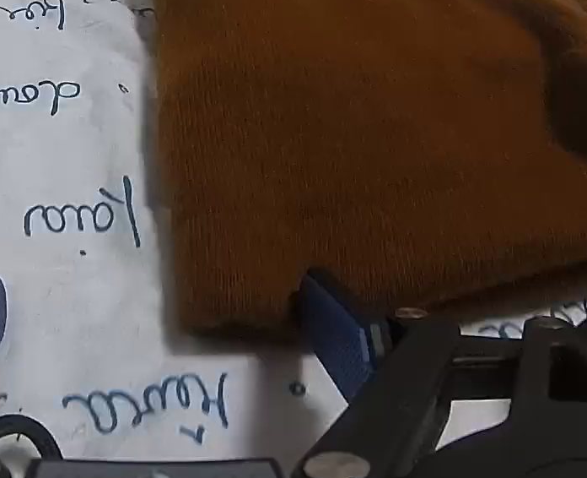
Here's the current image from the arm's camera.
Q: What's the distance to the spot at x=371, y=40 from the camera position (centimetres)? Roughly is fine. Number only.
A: 21
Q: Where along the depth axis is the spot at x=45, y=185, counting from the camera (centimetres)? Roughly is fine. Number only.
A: 19
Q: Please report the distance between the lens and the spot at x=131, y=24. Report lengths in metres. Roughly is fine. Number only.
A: 0.26
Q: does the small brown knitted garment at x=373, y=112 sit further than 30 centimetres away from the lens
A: No
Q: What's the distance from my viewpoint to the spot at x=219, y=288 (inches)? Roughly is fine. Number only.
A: 6
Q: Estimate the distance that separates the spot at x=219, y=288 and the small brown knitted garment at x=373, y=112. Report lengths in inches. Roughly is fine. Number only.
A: 3
